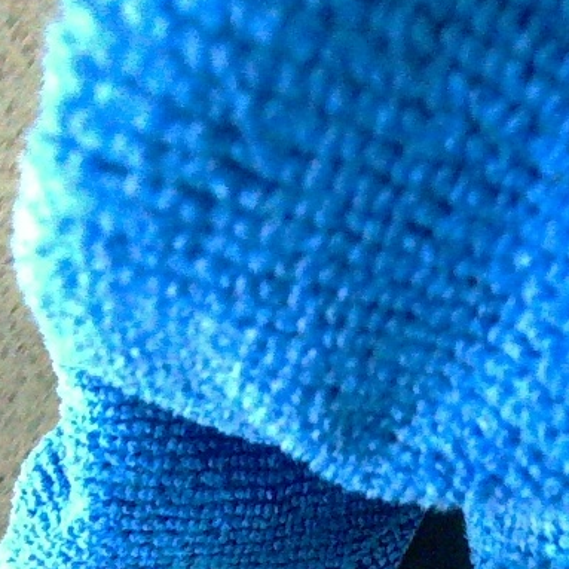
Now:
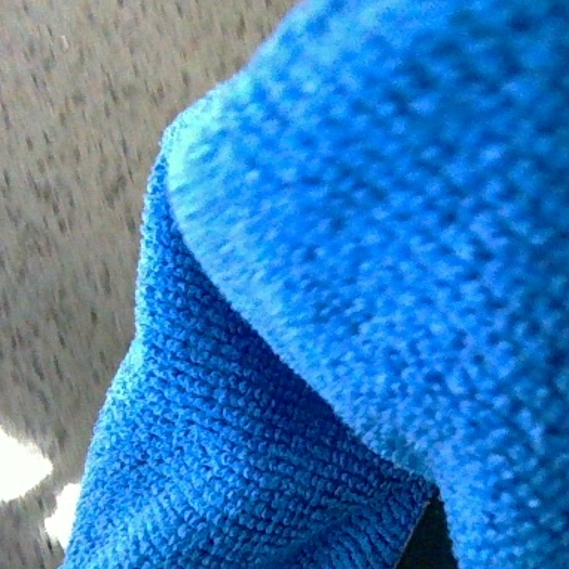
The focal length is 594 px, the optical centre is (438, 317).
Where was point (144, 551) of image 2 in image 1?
out of view
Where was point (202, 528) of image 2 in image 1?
out of view
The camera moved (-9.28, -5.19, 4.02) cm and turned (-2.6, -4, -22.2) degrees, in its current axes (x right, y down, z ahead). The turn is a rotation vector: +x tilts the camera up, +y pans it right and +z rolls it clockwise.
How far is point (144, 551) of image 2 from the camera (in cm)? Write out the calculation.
In image 1: out of view, so can't triangulate
Estimated depth ~ 7.7 cm
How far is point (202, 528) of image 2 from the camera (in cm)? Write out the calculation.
In image 1: out of view, so can't triangulate
Estimated depth ~ 7.7 cm
